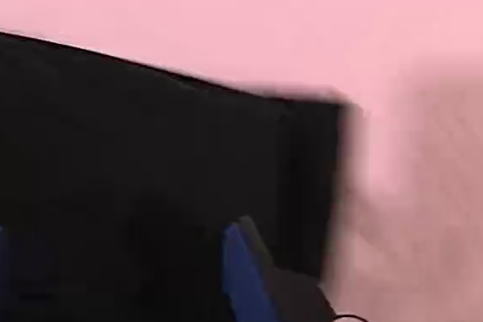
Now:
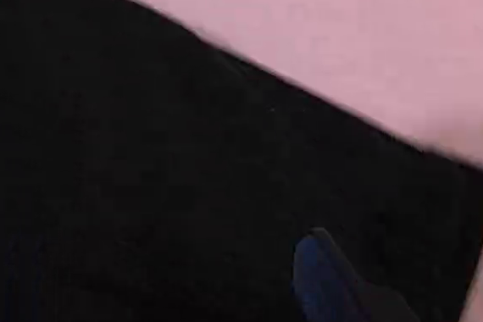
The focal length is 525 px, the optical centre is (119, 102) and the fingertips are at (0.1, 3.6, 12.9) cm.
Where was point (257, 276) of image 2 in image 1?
[127, 254]
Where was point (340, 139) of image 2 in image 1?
[175, 103]
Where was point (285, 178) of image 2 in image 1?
[128, 152]
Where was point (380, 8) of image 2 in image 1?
out of view
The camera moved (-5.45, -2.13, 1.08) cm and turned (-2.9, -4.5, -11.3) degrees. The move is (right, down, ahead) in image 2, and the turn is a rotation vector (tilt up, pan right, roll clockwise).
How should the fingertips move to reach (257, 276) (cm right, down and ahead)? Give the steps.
Same point in image 1: (127, 254)
Lens distortion: too large to triangulate
Depth by eye: about 20.2 cm
Right of the camera: about 5.7 cm
Down from the camera: about 7.2 cm
From the fingertips = (right, down, depth) - fingertips = (5.7, 7.2, 20.2) - (0.1, 3.6, 12.9) = (5.6, 3.6, 7.3) cm
If I closed now, would that point be between the fingertips? no
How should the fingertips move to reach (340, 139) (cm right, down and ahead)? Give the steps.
Same point in image 1: (175, 103)
Lens distortion: too large to triangulate
Depth by eye: about 21.8 cm
Right of the camera: about 9.8 cm
Down from the camera: about 1.7 cm
From the fingertips = (right, down, depth) - fingertips = (9.8, 1.7, 21.8) - (0.1, 3.6, 12.9) = (9.7, -1.9, 8.9) cm
If I closed now, would that point be between the fingertips? no
